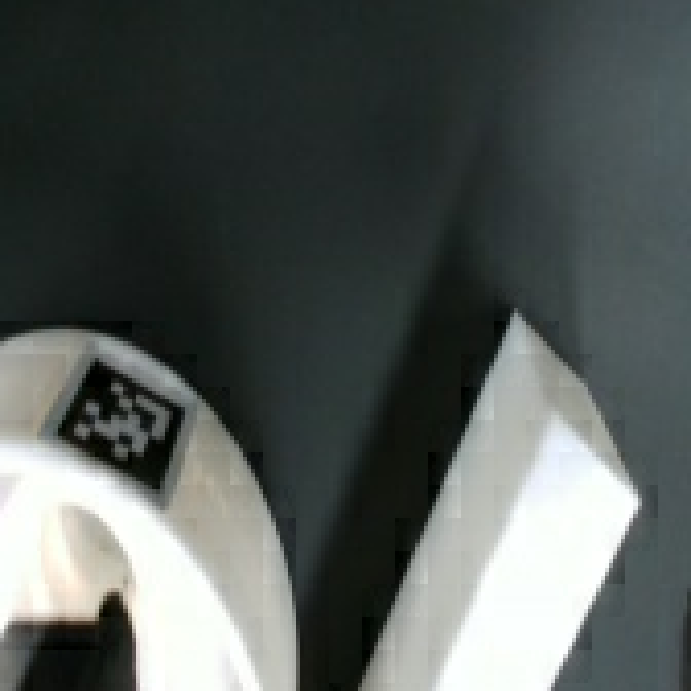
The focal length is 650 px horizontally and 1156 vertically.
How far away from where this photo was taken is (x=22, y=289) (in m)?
0.147

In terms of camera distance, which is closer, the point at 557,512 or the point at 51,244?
the point at 557,512

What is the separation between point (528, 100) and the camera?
0.450ft

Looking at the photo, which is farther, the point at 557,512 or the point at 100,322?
the point at 100,322

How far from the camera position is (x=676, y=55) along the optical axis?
0.135 m

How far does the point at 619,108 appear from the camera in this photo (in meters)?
0.137

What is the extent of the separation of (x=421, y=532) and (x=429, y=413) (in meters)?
0.018

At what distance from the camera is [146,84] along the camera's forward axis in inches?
5.42

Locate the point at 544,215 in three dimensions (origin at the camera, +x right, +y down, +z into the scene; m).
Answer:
(0.044, -0.016, 0.142)

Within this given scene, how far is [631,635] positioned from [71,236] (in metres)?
0.145

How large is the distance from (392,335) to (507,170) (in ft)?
0.108

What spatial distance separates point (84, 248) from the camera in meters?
0.145

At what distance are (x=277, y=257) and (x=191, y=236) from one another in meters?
0.019

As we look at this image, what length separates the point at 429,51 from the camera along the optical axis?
5.33 inches

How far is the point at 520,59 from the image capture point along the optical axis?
13.5 cm

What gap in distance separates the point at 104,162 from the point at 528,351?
94 millimetres

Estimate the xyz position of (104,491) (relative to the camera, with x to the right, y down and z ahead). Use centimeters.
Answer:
(-4.5, 1.5, 12.5)

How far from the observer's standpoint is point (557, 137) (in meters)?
0.139

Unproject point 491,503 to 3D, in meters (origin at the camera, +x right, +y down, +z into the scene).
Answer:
(0.030, 0.018, 0.131)

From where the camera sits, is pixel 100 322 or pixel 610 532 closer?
pixel 610 532

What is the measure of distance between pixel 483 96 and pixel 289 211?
1.74 inches
